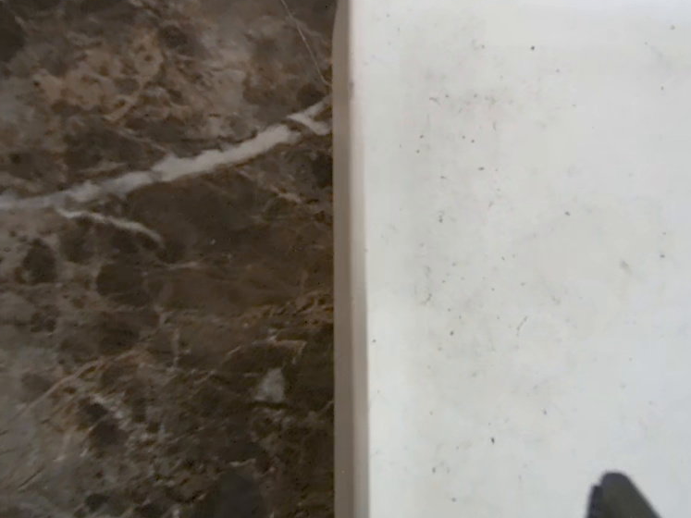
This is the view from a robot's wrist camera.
depth to the point at (122, 383) (millimetres): 169
depth to the point at (94, 187) (millimetres): 170
depth to the point at (336, 237) (millimetres): 177
depth to the point at (387, 2) (millimetres): 180
depth to the point at (5, 26) (millimetres): 169
